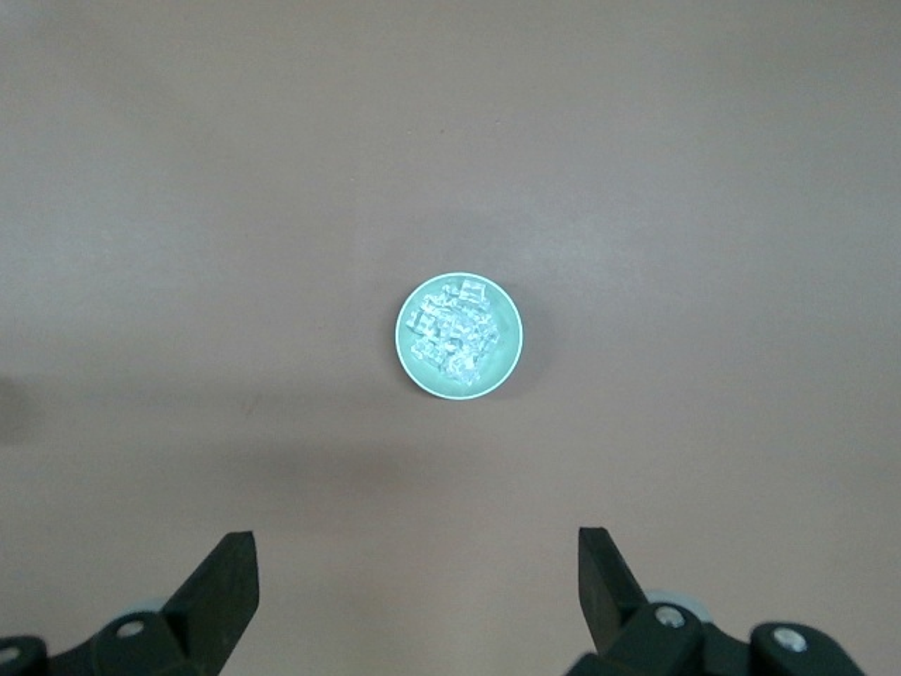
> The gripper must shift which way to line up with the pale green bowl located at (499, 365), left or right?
Right
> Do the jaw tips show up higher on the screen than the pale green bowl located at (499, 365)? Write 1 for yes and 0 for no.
0
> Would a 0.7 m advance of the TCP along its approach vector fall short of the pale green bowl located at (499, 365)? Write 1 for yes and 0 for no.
0
